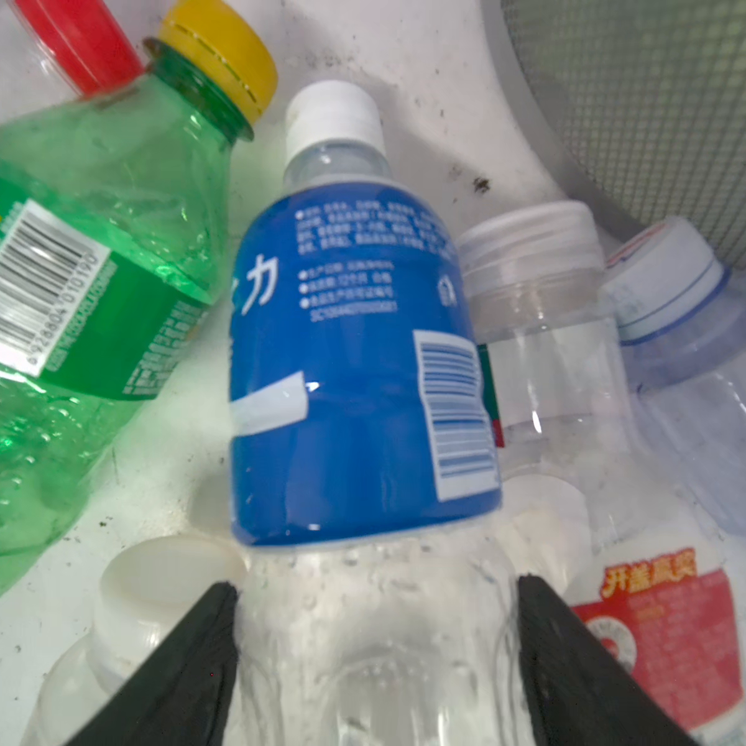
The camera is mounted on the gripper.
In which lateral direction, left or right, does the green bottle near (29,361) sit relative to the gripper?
Going by the photo, left.
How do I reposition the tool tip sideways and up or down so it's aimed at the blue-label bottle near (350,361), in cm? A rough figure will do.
Move the gripper 0 centimetres left and 5 centimetres up.
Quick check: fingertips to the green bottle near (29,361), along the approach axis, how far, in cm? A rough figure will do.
2 centimetres ahead.
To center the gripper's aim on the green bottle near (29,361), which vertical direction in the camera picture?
Up.
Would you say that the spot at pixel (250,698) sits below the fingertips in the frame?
Yes.
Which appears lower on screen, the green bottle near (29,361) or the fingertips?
In the photo, the fingertips appear lower than the green bottle near (29,361).
